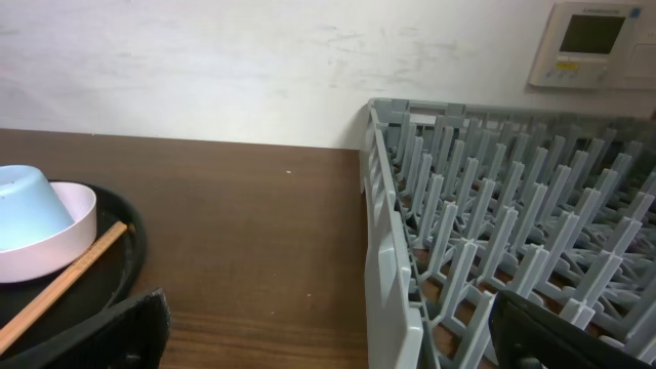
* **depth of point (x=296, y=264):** 35 cm
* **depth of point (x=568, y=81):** 55 cm
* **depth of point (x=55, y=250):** 30 cm
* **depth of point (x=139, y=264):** 33 cm
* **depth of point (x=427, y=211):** 36 cm
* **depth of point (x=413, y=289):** 19 cm
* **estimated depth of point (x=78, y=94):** 59 cm
